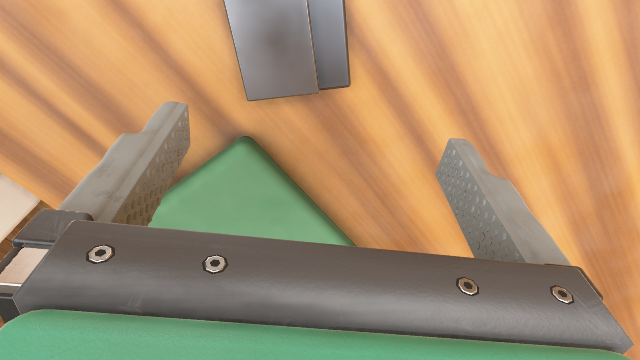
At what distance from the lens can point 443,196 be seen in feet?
1.001

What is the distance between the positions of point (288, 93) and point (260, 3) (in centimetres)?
5.5

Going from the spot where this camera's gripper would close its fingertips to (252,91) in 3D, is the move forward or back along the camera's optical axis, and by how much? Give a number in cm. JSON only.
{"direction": "forward", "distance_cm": 7.8}

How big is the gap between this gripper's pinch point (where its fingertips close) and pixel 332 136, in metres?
0.110

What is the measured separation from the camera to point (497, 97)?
25.6 cm

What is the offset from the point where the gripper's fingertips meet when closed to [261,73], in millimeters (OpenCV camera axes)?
(-37, -50, 72)

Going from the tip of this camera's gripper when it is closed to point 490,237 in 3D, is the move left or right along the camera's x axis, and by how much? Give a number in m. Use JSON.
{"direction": "right", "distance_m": 0.056}

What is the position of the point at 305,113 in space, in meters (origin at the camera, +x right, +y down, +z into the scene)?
(-0.010, -0.046, 0.261)

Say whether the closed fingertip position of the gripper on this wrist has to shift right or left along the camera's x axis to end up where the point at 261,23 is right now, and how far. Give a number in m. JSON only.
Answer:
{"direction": "left", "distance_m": 0.034}

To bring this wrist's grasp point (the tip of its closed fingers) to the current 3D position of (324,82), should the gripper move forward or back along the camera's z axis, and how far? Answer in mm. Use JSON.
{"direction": "forward", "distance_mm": 80}

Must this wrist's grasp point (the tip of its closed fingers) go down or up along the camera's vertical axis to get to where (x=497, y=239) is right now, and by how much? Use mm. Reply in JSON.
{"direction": "down", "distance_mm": 36}

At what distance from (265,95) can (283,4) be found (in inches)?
2.22

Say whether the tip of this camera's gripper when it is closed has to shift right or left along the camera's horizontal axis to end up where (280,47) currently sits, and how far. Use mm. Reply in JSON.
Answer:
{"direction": "left", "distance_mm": 24}

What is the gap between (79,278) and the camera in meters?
0.064

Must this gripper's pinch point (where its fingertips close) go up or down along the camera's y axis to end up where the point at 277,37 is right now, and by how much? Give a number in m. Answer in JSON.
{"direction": "up", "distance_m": 0.068}

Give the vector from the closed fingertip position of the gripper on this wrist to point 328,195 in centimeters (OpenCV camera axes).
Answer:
(0.7, 3.0, 13.9)

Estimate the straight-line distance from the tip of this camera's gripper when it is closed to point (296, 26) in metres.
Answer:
0.093

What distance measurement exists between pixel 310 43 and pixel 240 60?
44 millimetres

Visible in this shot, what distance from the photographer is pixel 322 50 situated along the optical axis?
0.232 metres

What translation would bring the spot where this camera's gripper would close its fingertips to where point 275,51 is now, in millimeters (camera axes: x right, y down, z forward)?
(-27, -61, 64)
